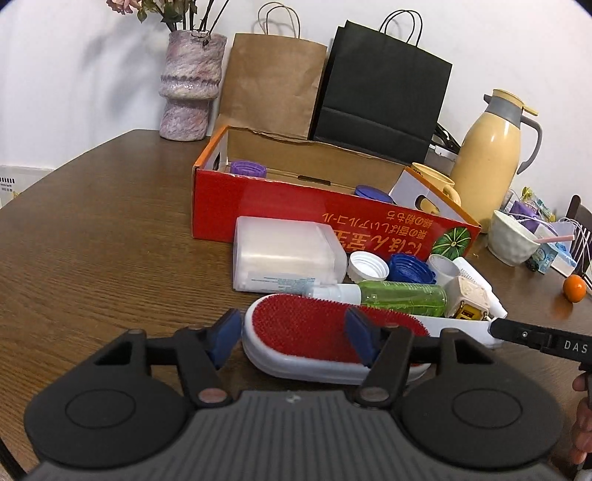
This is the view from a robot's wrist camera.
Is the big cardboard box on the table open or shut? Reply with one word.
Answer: Open
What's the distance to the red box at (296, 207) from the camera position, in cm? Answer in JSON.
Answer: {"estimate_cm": 24.1}
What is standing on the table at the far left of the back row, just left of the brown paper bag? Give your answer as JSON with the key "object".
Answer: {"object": "vase"}
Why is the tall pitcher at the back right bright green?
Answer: The pitcher isn't green; it's a pale yellow with a grey handle.
